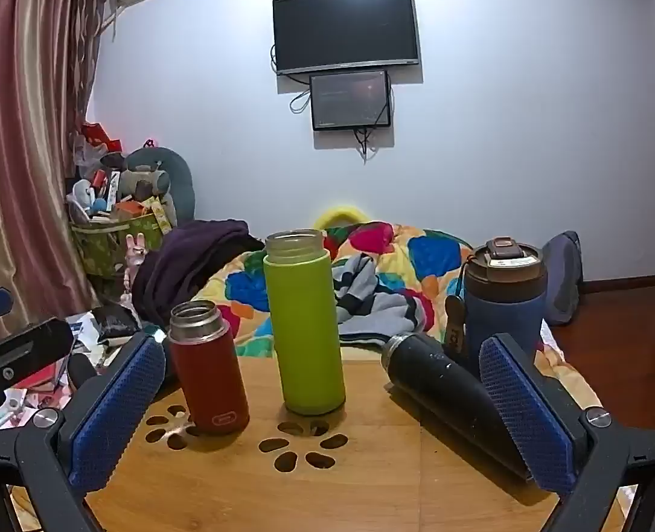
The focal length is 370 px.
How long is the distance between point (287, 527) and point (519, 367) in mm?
227

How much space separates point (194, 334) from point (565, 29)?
2288mm

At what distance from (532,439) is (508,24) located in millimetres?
2154

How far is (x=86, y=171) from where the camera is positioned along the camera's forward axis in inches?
74.60

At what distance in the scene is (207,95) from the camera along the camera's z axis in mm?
1910

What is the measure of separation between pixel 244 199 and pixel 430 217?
104.9cm

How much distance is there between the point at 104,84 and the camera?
1970mm

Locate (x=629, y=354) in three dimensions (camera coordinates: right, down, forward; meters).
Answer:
(1.417, 0.453, 1.289)

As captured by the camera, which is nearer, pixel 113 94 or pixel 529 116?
pixel 529 116

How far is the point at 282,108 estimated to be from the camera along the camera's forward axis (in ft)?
6.173

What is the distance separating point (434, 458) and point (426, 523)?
0.239 ft

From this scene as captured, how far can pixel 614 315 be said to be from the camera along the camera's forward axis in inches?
64.12

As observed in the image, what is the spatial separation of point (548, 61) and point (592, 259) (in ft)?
3.863

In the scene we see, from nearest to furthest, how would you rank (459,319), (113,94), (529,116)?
(459,319) → (529,116) → (113,94)

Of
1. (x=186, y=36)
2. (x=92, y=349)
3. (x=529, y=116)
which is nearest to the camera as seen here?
(x=92, y=349)

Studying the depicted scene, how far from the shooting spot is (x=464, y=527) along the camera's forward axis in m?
0.209

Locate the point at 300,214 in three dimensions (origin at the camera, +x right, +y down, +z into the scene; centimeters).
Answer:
(-15.1, -28.5, 206.4)

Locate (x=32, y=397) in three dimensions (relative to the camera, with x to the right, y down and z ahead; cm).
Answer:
(-74.4, 35.8, 68.9)

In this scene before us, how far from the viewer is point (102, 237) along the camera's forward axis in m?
1.748

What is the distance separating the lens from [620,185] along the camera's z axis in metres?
1.661

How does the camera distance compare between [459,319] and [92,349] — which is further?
[92,349]

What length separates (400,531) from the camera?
216mm
